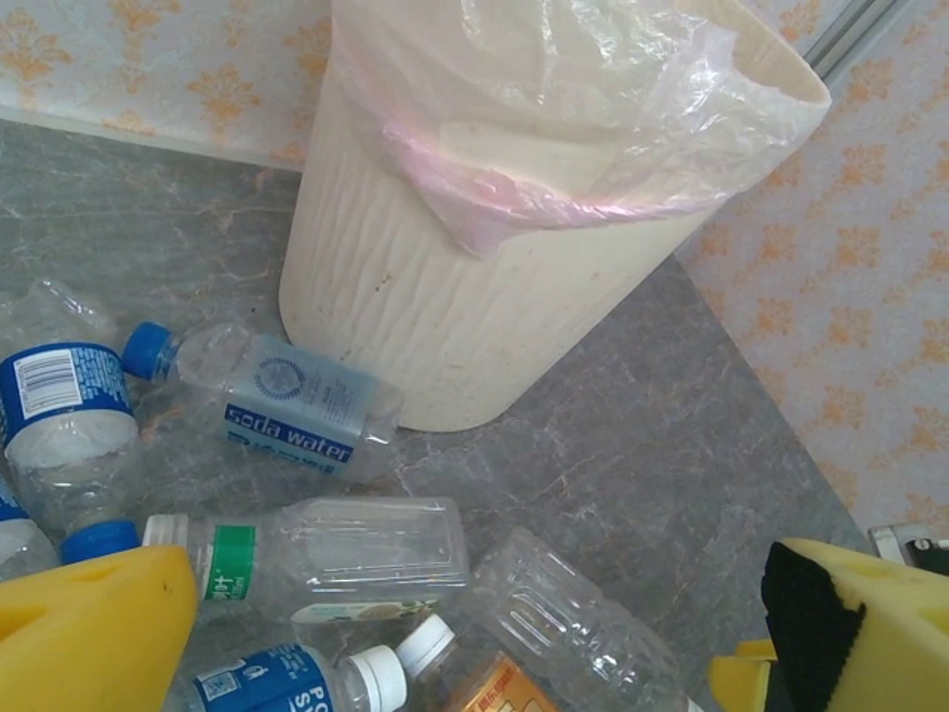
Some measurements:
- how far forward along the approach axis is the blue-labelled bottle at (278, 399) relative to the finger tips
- 8.5 in.
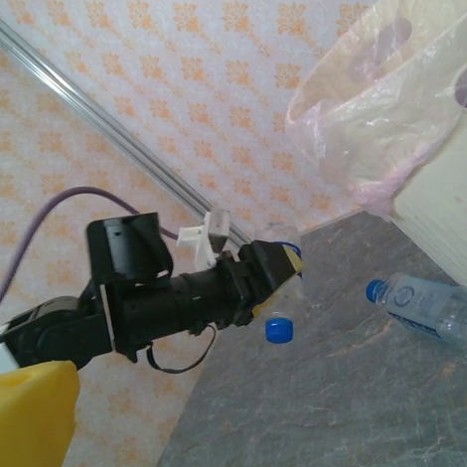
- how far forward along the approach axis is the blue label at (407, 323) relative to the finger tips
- 11.5 in.
